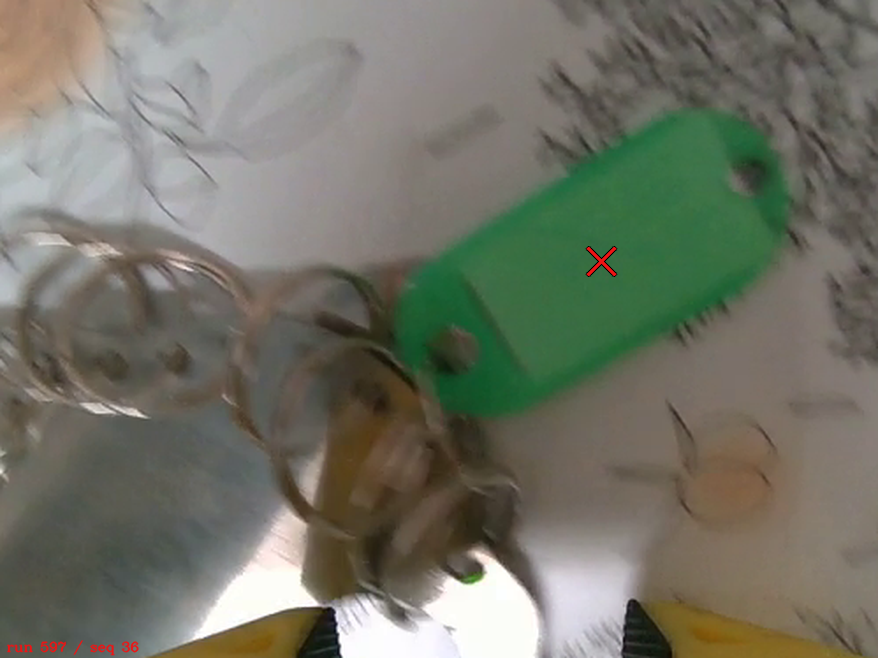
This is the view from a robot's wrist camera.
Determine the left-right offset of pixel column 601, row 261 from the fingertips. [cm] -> 1.4 cm to the right
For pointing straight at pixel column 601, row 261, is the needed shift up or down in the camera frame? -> Up
